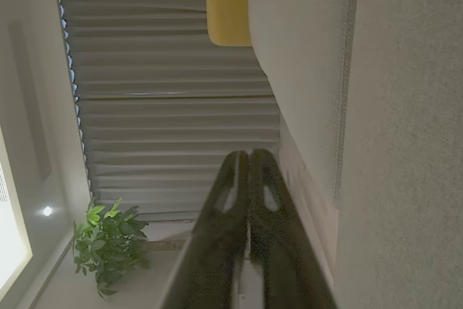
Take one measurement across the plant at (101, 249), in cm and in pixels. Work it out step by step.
Physical size ≈ 60.5 cm
Edge pixels: (73, 252), (143, 247)
Apparent size = √((143 - 73)² + (252 - 247)²) = 70 px
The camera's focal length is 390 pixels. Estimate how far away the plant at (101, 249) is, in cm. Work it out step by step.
Depth = focal length · physical size / apparent size = 390 · 60.5 / 70 = 337.1 cm
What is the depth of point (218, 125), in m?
3.96
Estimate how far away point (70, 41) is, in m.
3.62
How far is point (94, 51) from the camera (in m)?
3.66
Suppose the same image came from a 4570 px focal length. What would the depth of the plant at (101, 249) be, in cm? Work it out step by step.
Depth = focal length · physical size / apparent size = 4570 · 60.5 / 70 = 3949.8 cm
